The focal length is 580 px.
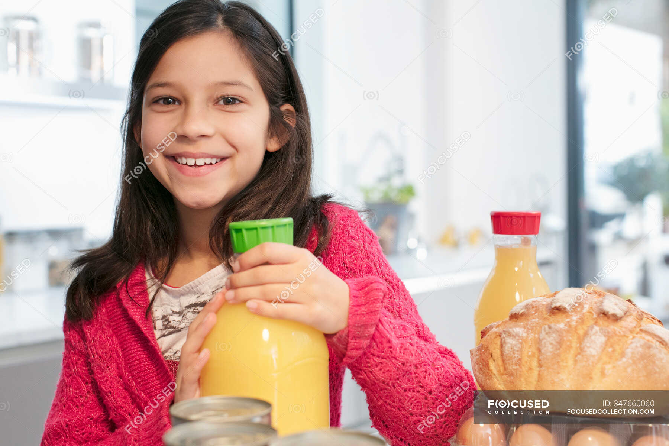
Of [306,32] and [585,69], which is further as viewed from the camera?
[585,69]

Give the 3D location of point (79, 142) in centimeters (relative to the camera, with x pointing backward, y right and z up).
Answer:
(-219, -96, 30)

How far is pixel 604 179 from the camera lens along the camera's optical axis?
346 cm

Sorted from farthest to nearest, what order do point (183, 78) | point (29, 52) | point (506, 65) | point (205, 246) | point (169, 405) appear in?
point (506, 65) > point (29, 52) > point (205, 246) > point (183, 78) > point (169, 405)

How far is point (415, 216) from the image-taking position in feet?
9.86

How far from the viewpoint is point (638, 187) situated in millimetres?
3279

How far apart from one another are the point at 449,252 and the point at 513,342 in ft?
7.47

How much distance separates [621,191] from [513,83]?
2.90 feet

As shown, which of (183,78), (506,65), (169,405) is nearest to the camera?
(169,405)

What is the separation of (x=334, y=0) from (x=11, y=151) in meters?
1.64

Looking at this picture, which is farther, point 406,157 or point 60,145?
point 406,157

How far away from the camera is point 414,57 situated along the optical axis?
3.26 metres

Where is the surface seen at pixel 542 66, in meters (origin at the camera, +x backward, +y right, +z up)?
(-3.48, 1.25, 0.94)

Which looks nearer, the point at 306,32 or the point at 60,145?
the point at 60,145

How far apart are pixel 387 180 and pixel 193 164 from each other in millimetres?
1959

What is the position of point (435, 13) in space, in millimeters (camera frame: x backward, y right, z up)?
(-3293, 572, 1187)

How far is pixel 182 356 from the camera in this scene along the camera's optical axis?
0.55 meters

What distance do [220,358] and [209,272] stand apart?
0.47m

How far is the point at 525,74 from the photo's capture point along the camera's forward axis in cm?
344

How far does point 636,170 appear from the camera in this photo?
327 cm

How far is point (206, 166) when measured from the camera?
863mm

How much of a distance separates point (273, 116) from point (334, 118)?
1.99 metres

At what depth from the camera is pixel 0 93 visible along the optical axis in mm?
1799
